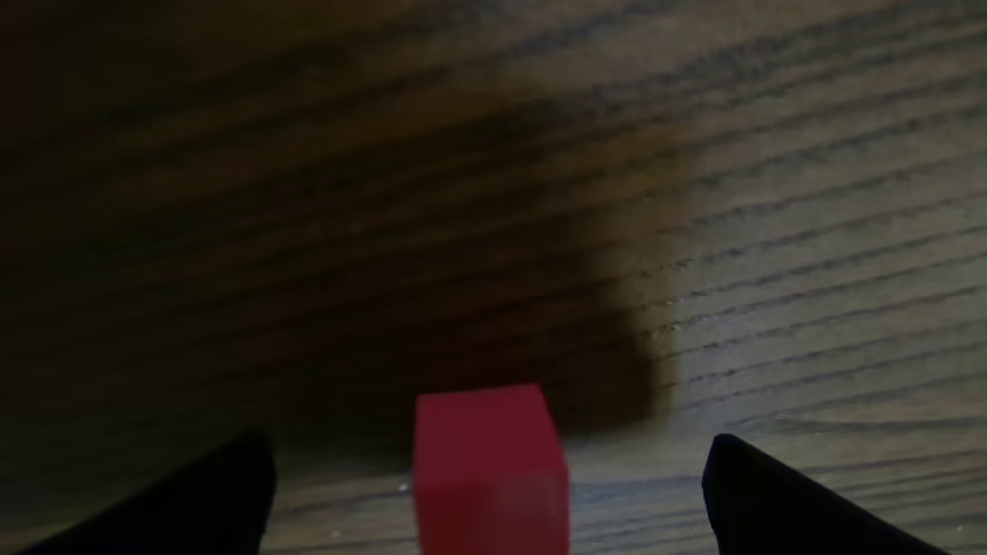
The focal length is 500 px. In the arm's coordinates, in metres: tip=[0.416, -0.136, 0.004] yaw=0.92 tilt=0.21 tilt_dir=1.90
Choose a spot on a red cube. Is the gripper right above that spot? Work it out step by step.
Red cube: pixel (491, 472)
Where the gripper would land: (484, 463)
Gap right in the picture ≈ -0.001 m
Gap up in the picture ≈ 0.010 m
Picture right, in the arm's axes = (cos(yaw), sin(yaw)) = (cos(0.92), sin(0.92)) = (0.606, 0.796)
Picture up, in the arm's axes = (-sin(yaw), cos(yaw)) = (-0.796, 0.606)
Move = gap right · picture right + gap up · picture up = -0.001 · (0.606, 0.796) + 0.010 · (-0.796, 0.606) = (-0.009, 0.005) m
New position = tip + move = (0.416, -0.136) + (-0.009, 0.005) = (0.407, -0.131) m
Distance to move = √((-0.009)² + 0.005²) = 0.010 m
Lined up (within 0.02 m)? 0.010 < 0.02, so yes
